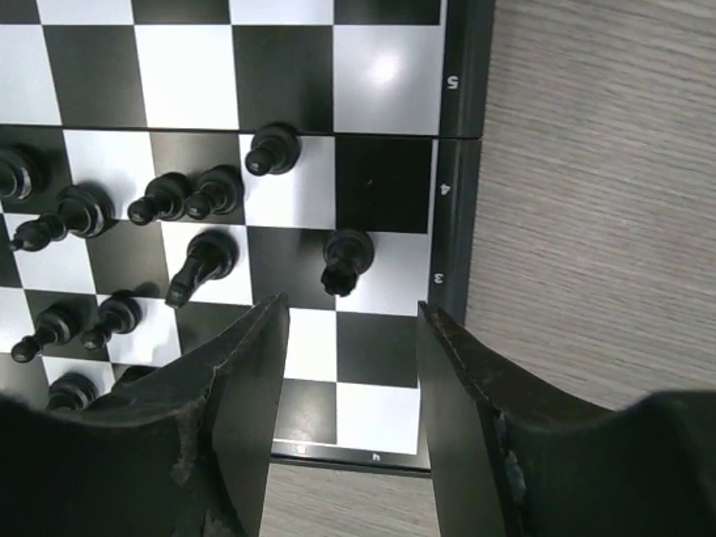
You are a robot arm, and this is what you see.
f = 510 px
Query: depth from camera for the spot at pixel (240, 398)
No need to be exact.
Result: Looks like 95 millimeters.
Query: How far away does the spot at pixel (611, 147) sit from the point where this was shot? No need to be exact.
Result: It's about 168 millimeters away.
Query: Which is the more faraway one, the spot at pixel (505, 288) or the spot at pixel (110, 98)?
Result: The spot at pixel (505, 288) is deeper.
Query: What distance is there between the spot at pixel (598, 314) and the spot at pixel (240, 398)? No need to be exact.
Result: ~150 millimeters
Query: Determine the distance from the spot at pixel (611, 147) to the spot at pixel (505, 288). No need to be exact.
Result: Approximately 61 millimeters.
